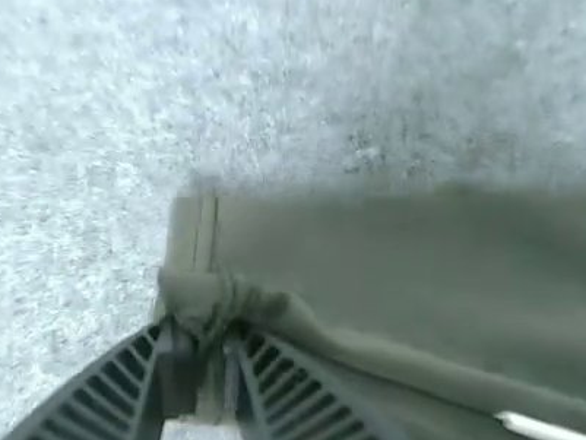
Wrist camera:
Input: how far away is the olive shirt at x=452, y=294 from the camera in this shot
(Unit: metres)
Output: 0.265m
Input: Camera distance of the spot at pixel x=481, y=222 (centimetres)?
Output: 27.8cm
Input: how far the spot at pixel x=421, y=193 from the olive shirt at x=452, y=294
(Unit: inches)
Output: 2.1in
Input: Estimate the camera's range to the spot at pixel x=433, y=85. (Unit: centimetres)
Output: 30.9cm
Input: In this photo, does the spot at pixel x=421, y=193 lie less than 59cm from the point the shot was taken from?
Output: Yes
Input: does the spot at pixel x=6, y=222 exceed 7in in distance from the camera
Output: Yes
